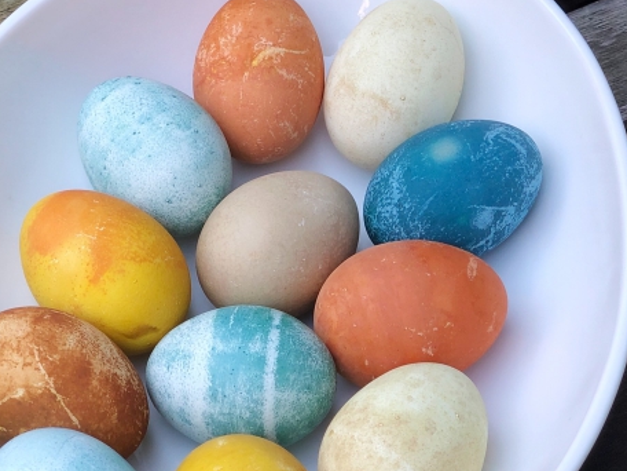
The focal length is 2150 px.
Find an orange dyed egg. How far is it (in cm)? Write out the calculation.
Position in the image: (409, 309)
Endpoints: (312, 322), (506, 294)
Size in pixels = √((506 - 312)² + (322 - 294)²) = 196 px
True size ≈ 5.7 cm
Depth = focal length · true size / size in pixels = 2150 · 5.7 / 196 = 62.5 cm
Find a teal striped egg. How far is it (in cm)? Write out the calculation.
Position in the image: (242, 376)
Endpoints: (146, 372), (334, 379)
Size in pixels = √((334 - 146)² + (379 - 372)²) = 188 px
True size ≈ 5.4 cm
Depth = focal length · true size / size in pixels = 2150 · 5.4 / 188 = 61.8 cm
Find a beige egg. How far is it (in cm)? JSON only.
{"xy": [403, 455], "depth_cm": 58.9}
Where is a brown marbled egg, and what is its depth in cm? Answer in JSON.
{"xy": [50, 379], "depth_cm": 60.9}
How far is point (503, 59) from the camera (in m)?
0.713
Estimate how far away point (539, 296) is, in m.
0.652
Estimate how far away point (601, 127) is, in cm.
65.8
